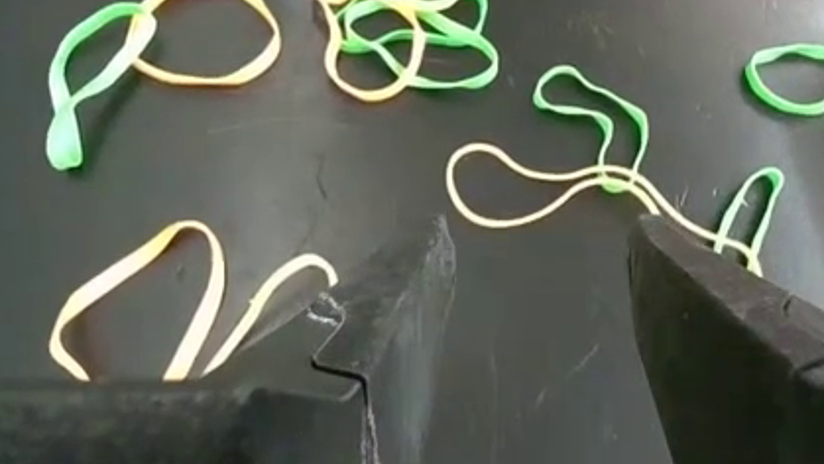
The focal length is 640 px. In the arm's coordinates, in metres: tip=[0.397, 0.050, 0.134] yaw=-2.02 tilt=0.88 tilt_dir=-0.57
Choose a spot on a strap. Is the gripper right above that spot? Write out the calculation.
Strap: at (65, 154)
Spot straight below the gripper: (464, 376)
Error right in the image: about -0.150 m
Error up in the image: about 0.071 m
Image right, in the arm's axes = (cos(yaw), sin(yaw)) = (cos(-2.02), sin(-2.02)) = (-0.434, -0.901)
Image up, in the arm's axes = (-sin(yaw), cos(yaw)) = (0.901, -0.434)
Move = error right * image right + error up * image up = -0.150 * (-0.434, -0.901) + 0.071 * (0.901, -0.434) = (0.129, 0.104) m
Goal = tip + move = (0.397, 0.050) + (0.129, 0.104) = (0.526, 0.154) m
Length of the move = sqrt(0.129^2 + 0.104^2) = 0.166 m
Lined up (within 0.02 m)? 0.166 >= 0.02, so no
